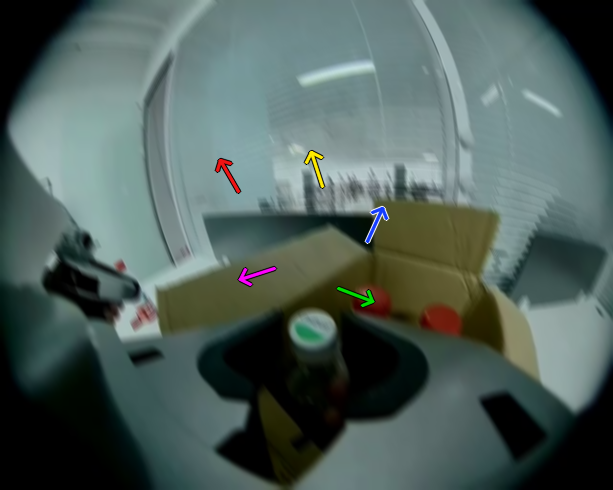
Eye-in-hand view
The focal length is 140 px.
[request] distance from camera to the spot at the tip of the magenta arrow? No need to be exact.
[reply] 16 cm.
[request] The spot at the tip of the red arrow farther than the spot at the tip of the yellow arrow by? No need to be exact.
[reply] 14 cm.
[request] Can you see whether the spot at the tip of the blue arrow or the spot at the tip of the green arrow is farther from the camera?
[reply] The spot at the tip of the blue arrow.
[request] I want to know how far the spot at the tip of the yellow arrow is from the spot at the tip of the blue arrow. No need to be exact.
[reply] 27 cm.
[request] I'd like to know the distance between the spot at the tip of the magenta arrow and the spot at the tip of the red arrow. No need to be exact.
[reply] 59 cm.
